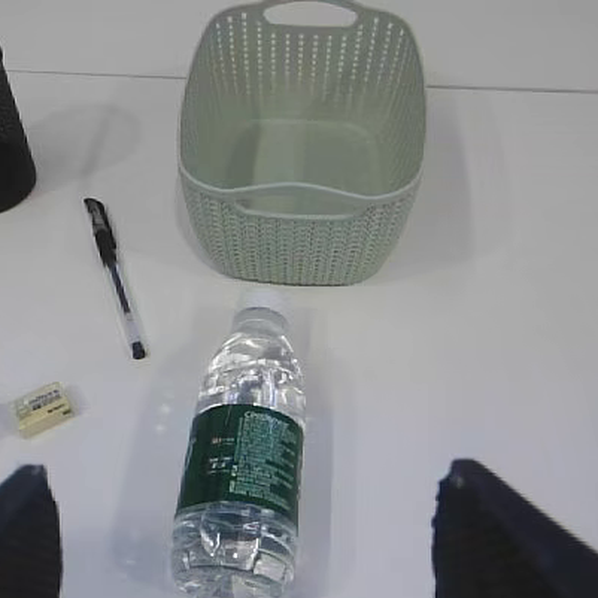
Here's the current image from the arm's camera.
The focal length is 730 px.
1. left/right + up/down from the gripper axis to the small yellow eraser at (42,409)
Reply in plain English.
The alignment correction needed for the small yellow eraser at (42,409) in the gripper frame is 11.1 centimetres to the left and 14.4 centimetres down.
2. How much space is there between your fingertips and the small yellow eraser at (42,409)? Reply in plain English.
The gap between the jaw tips and the small yellow eraser at (42,409) is about 32.7 centimetres.
